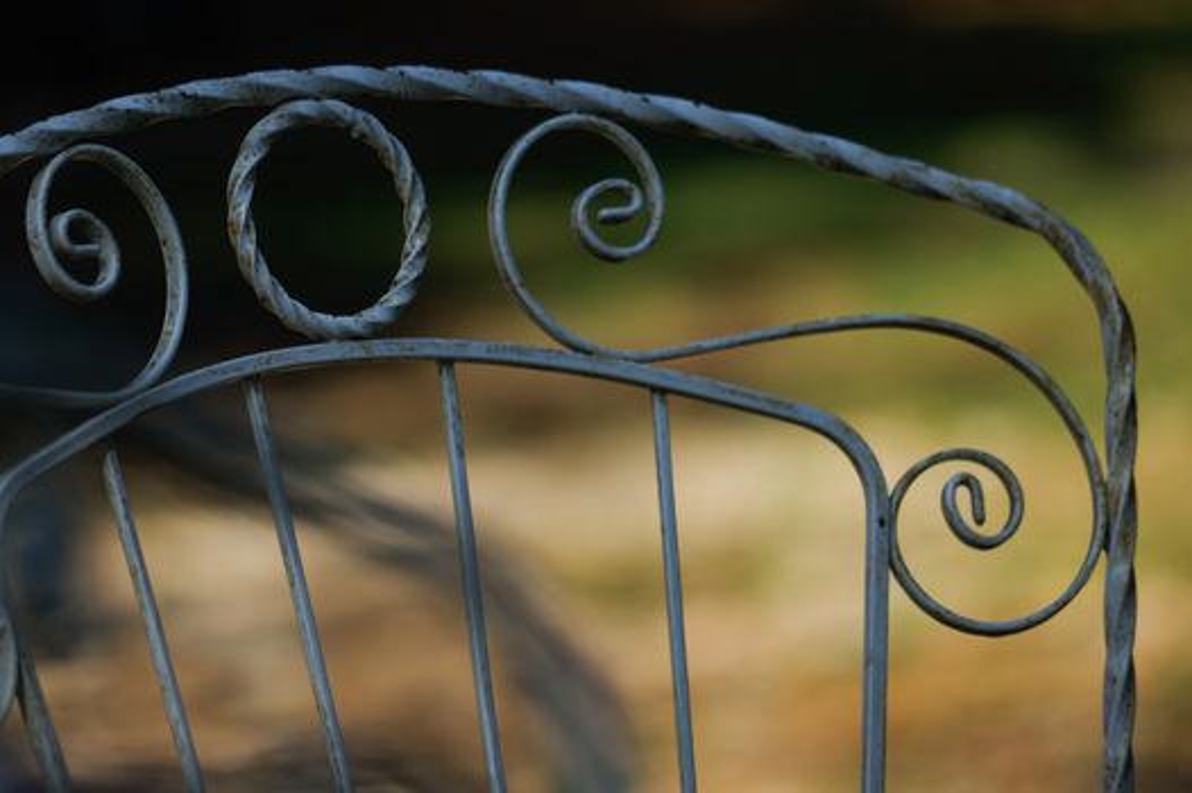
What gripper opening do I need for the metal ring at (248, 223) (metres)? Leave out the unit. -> 0.112
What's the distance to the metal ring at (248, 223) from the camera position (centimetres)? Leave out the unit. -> 137.6
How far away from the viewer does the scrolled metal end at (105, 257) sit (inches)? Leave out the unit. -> 53.2
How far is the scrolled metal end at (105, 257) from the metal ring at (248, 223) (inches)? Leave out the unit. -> 2.7
